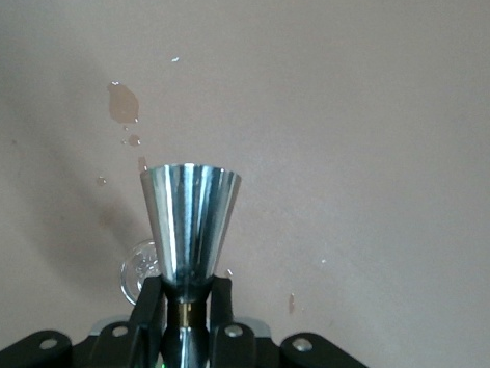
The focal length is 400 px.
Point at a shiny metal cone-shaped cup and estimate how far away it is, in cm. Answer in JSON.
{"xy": [189, 198], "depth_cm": 15.0}
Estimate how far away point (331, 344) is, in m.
0.112
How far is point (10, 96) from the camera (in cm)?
31.3
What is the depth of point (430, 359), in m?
0.424
